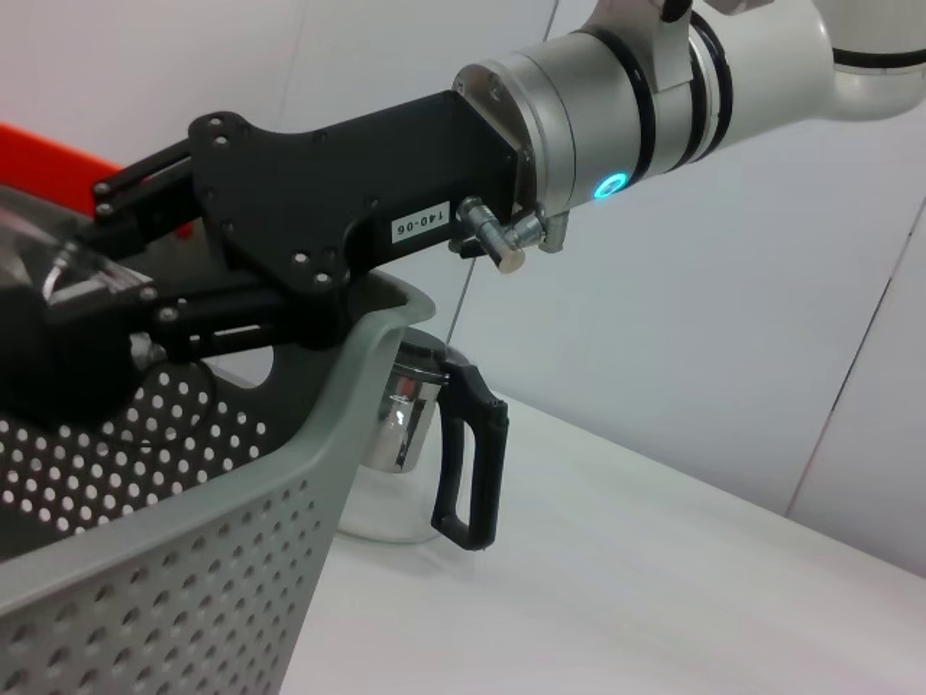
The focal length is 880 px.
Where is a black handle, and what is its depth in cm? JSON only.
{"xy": [468, 401], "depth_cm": 51.9}
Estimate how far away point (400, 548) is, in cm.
55.0
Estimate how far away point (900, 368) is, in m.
0.827
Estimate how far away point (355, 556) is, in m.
0.524
